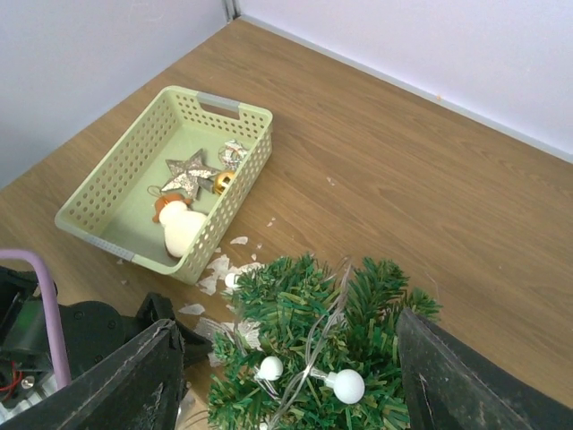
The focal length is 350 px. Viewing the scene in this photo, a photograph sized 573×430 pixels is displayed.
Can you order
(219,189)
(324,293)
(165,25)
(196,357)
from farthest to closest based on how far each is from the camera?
(165,25) > (219,189) > (196,357) > (324,293)

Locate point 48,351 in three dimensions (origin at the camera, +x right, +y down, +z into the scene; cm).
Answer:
(-17.4, 9.8, 25.1)

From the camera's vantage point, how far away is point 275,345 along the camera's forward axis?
26.0 cm

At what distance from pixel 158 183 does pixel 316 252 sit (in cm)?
29.4

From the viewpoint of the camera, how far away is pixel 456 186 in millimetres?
552

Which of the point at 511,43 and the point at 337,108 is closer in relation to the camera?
the point at 511,43

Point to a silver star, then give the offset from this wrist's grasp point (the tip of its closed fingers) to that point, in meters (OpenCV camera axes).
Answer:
(188, 172), offset (-0.166, -0.106, 0.487)

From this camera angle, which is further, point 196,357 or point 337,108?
point 337,108

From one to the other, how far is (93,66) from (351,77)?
0.511 metres

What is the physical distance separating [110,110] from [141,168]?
0.201 meters

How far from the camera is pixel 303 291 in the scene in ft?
0.689

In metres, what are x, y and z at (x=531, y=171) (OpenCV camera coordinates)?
(0.391, -0.072, 0.556)

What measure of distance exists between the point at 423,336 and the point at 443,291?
435 mm

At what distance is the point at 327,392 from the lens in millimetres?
186

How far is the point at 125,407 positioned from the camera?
6.9 cm

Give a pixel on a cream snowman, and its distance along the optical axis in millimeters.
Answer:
[183, 228], 516 millimeters

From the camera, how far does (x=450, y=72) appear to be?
2.031ft

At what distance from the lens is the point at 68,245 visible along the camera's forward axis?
552mm

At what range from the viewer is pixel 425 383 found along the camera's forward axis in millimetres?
82
